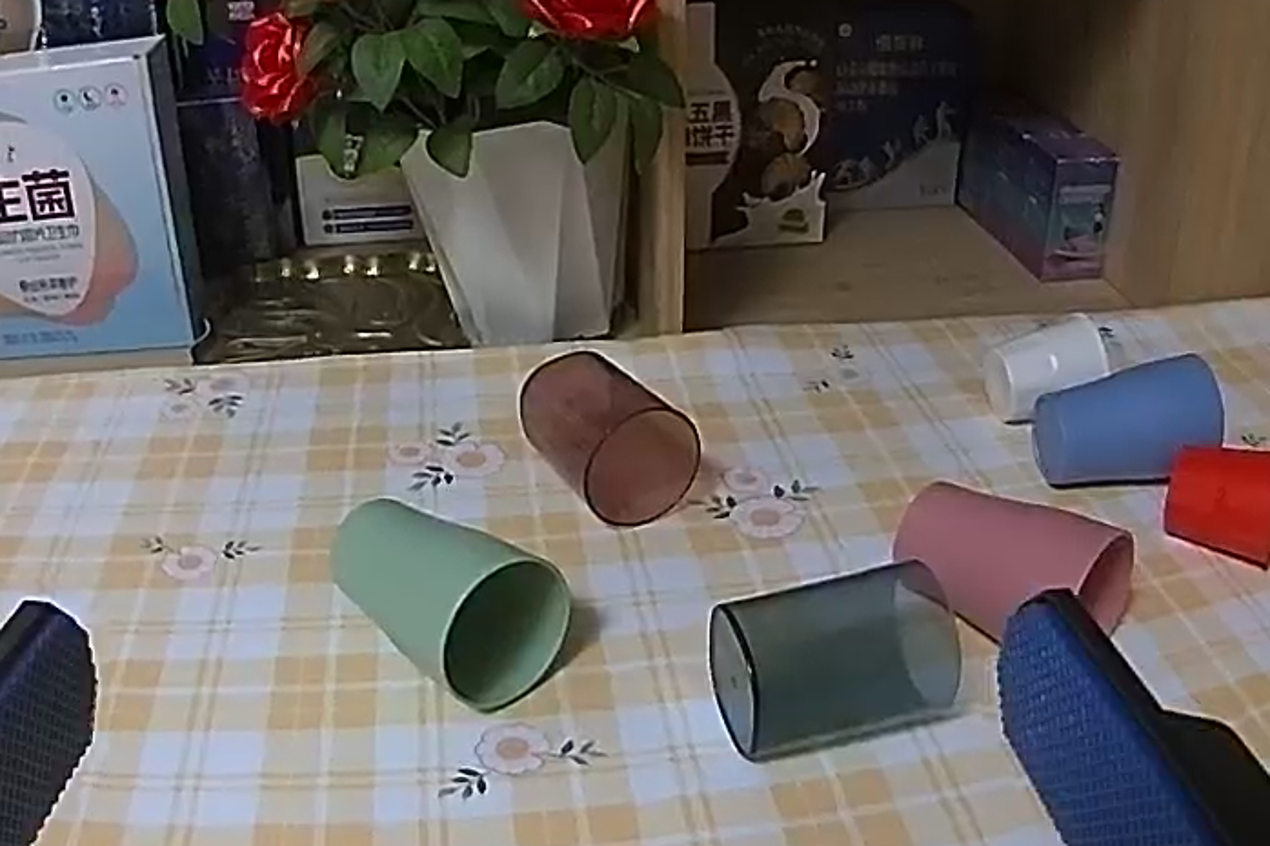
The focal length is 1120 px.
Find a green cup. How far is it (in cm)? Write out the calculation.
Position in the image: (501, 619)
Edge pixels: (331, 551), (556, 655)
Span in the image = sqrt((556 - 331)^2 + (655 - 551)^2) = 248 px
Physical span: about 11.5 cm
Distance = focal length * physical span / span in the image = 1120 * 11.5 / 248 = 51.9 cm
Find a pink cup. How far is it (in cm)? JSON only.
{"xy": [996, 553], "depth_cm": 46.8}
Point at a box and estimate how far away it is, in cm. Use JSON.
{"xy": [24, 217], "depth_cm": 79.5}
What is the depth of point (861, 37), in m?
0.987
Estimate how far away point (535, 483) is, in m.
0.632
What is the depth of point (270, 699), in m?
0.473
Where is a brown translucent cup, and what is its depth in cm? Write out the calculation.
Position in the image: (601, 432)
Edge pixels: (542, 366), (678, 503)
Span in the image = sqrt((678 - 542)^2 + (503 - 366)^2) = 193 px
Physical span: about 10.7 cm
Distance = focal length * physical span / span in the image = 1120 * 10.7 / 193 = 62.1 cm
